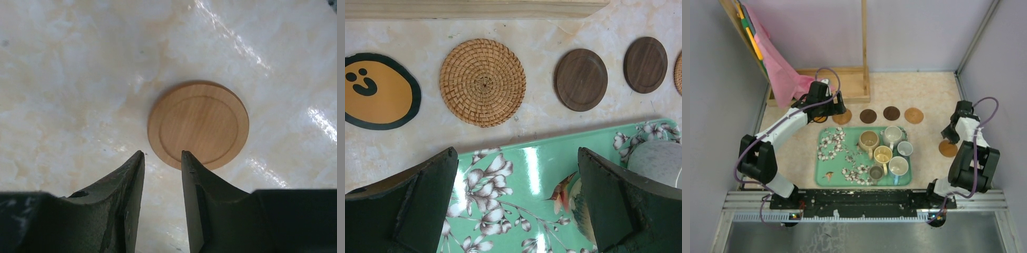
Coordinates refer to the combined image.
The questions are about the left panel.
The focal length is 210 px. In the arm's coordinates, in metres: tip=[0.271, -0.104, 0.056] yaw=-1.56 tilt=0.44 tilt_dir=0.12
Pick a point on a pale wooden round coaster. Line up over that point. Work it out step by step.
Pale wooden round coaster: at (198, 124)
Going straight down, the gripper lands at: (166, 130)
Offset right in the picture ~ 0.028 m
Offset up in the picture ~ 0.008 m
Picture right, in the arm's axes = (cos(yaw), sin(yaw)) = (cos(-1.56), sin(-1.56)) = (0.011, -1.000)
Picture up, in the arm's axes = (-sin(yaw), cos(yaw)) = (1.000, 0.011)
Move = offset right * picture right + offset up * picture up = 0.028 * (0.011, -1.000) + 0.008 * (1.000, 0.011) = (0.008, -0.028) m
New position = tip + move = (0.271, -0.104) + (0.008, -0.028) = (0.279, -0.132) m
Distance to move = sqrt(0.008**2 + (-0.028)**2) = 0.029 m
Lined up to begin with (within 0.02 m)? 0.029 >= 0.02, so no
